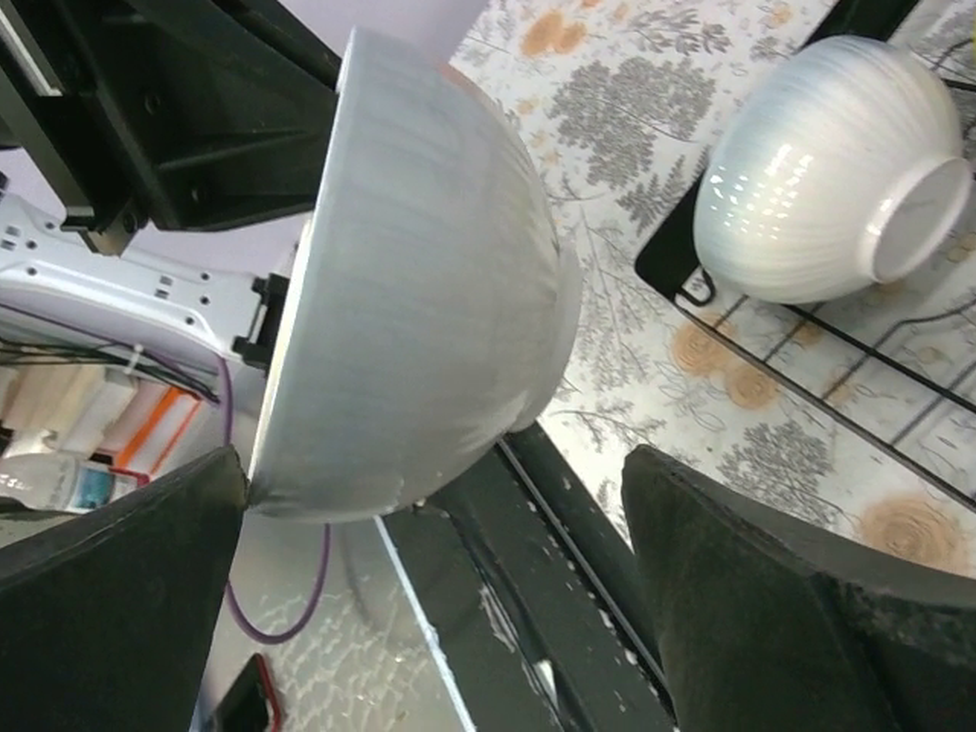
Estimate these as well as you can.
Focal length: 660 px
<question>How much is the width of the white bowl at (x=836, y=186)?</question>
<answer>10.4cm</answer>
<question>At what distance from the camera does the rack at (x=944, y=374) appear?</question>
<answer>30.1cm</answer>
